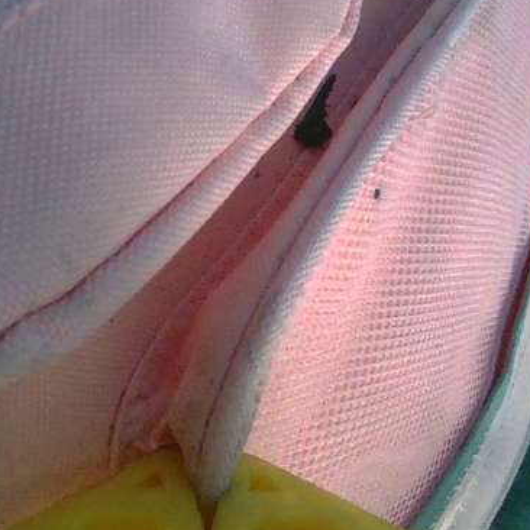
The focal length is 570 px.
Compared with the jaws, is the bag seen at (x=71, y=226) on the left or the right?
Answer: Looks like left.
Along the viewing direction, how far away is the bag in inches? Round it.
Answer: 3 in or so.
